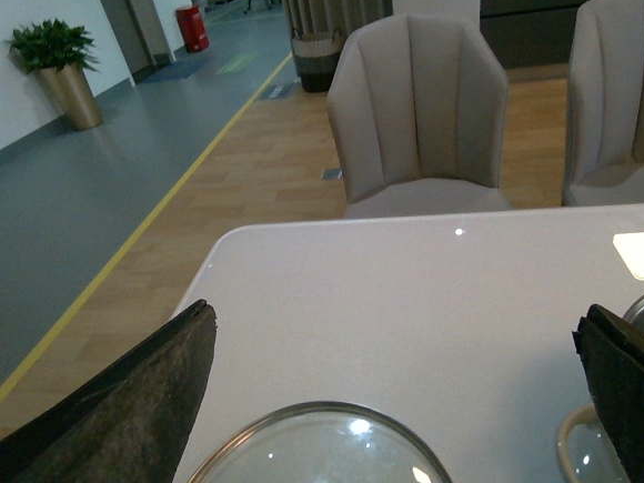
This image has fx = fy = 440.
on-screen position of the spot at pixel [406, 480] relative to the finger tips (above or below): below
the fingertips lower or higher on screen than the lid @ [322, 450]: higher
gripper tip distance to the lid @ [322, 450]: 33.9cm
